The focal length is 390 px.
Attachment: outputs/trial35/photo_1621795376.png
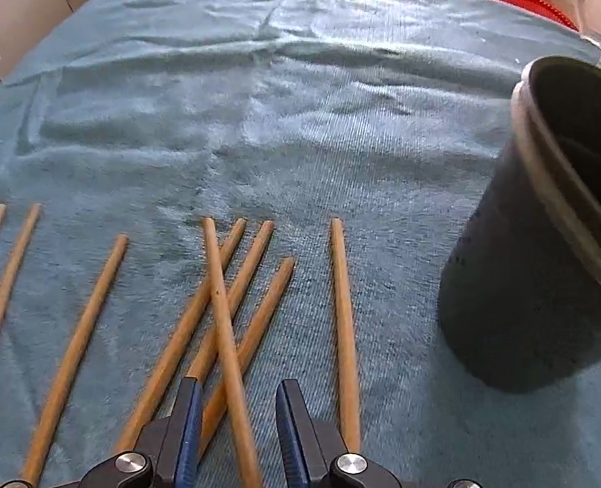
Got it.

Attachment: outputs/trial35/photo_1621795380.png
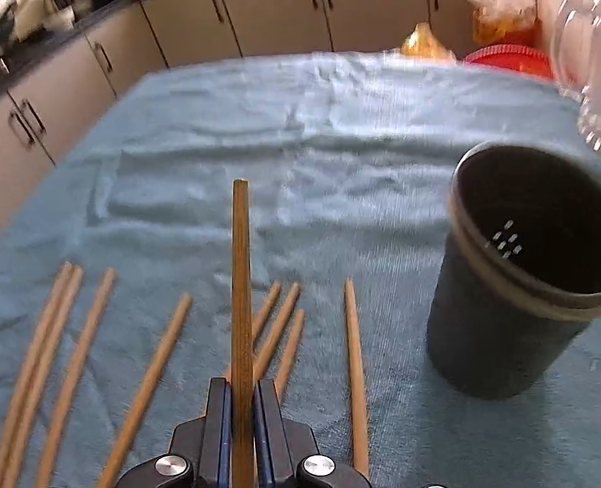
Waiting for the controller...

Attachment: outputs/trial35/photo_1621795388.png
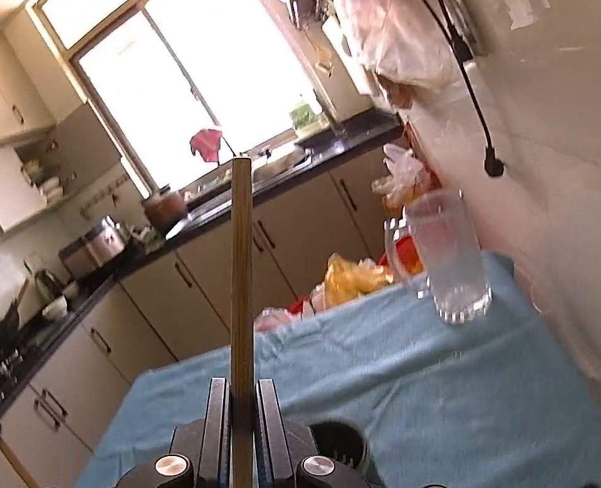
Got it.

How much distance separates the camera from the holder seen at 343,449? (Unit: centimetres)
27.4
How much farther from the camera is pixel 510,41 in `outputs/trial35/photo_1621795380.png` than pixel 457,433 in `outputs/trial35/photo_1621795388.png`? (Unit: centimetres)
56.4
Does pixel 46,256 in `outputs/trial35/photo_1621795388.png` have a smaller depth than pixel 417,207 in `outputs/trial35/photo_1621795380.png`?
no
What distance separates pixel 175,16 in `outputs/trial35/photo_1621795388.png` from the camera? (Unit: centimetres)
180.1
